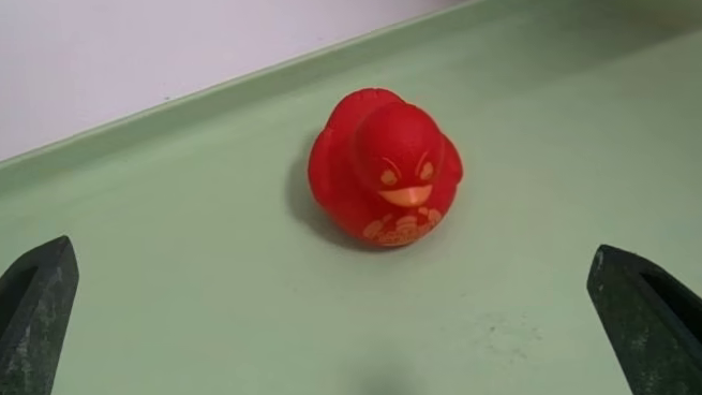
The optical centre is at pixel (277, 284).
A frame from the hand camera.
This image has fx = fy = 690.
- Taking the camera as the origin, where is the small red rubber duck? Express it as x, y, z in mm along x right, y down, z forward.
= (30, -32, 189)
